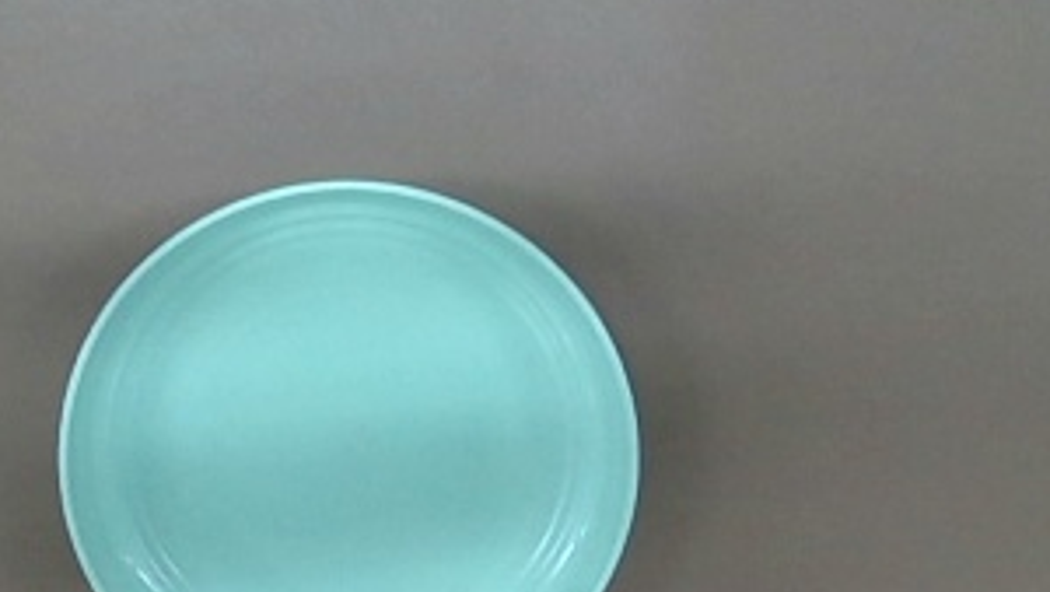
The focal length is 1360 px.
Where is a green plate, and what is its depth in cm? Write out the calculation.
Pixel: (351, 415)
Endpoints: (61, 458), (638, 458)
Span in the image = 638 − 61 = 577 px
Actual span ≈ 19.7 cm
Depth = focal length × actual span / span in the image = 1360 × 19.7 / 577 = 46.4 cm
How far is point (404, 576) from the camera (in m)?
0.490
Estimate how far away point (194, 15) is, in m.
0.462
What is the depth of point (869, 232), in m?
0.476
